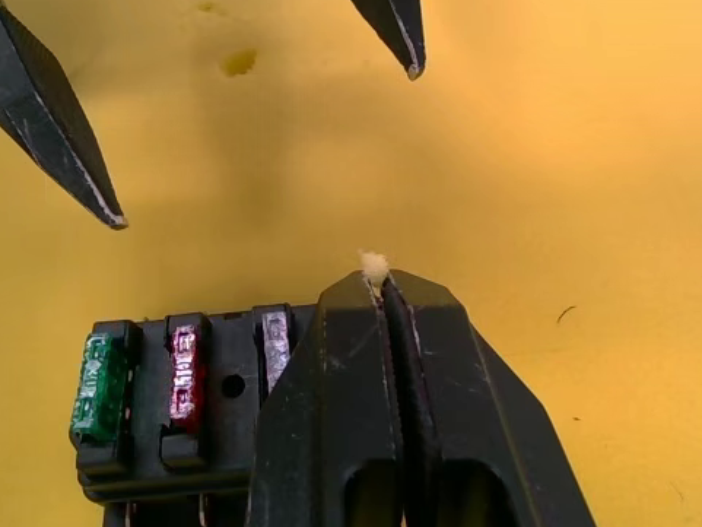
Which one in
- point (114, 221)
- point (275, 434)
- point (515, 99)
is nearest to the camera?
point (275, 434)

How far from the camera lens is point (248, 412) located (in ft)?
0.39

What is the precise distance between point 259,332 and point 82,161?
52 millimetres

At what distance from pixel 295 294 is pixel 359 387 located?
0.09 meters

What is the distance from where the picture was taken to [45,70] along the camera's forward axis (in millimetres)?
121

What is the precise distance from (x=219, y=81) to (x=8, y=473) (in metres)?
0.13

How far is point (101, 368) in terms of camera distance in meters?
0.12

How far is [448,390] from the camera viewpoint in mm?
67

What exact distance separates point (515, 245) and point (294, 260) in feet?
0.20

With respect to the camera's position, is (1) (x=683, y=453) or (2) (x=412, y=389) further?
(1) (x=683, y=453)

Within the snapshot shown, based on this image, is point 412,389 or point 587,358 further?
point 587,358

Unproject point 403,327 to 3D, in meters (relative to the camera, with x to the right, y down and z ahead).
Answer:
(0.007, 0.009, 0.077)

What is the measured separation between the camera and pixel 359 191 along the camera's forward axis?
165mm

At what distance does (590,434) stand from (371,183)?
8.6cm

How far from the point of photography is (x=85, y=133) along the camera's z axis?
12.4 centimetres

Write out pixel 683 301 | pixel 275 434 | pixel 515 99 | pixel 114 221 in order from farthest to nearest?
pixel 515 99
pixel 683 301
pixel 114 221
pixel 275 434

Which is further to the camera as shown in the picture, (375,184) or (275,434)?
(375,184)

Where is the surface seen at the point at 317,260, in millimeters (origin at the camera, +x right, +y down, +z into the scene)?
(-9, -1, 155)

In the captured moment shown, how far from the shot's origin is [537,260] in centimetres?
15.2

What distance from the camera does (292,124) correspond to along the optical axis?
17.8 centimetres

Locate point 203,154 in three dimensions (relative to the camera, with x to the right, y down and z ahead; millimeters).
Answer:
(-45, -34, 173)

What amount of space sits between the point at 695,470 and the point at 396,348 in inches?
3.54

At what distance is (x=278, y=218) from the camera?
6.34 inches
